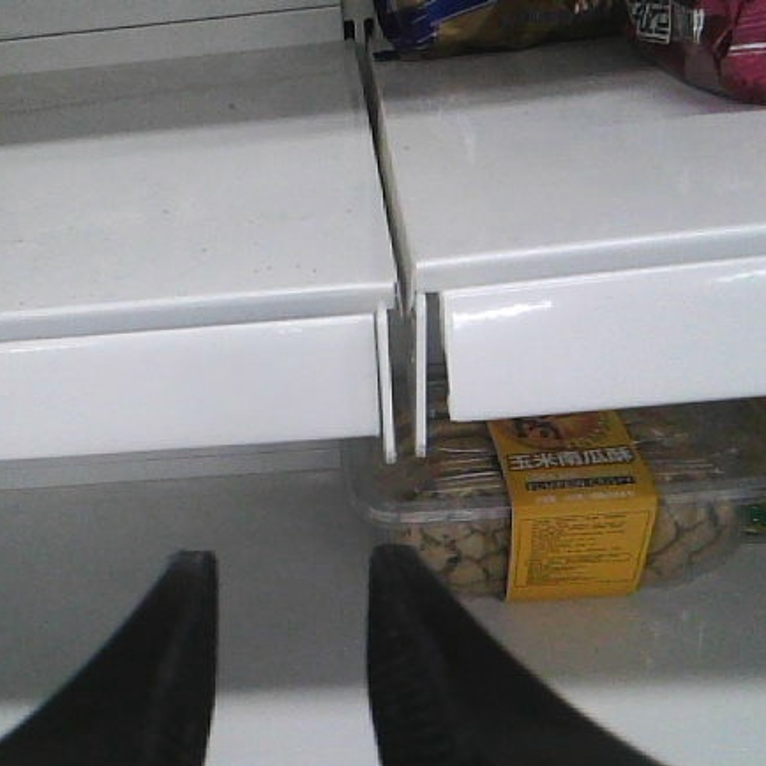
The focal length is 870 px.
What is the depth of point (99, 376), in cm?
20.5
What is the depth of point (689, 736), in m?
0.43
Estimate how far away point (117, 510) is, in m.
0.64
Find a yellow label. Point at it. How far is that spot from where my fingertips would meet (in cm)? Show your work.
Where the fingertips would meet: pixel (284, 611), depth ≈ 12.0 cm
Yellow label: pixel (579, 484), depth ≈ 45.3 cm
Forward = object depth - fingertip depth = 45.3 - 12.0 = 33.3 cm
Right of the fingertips ≈ 15.3 cm
Down from the fingertips ≈ 1.7 cm
Straight-line distance = √(forward² + right² + down²) = √(33.3² + 15.3² + 1.7²) = 36.7 cm
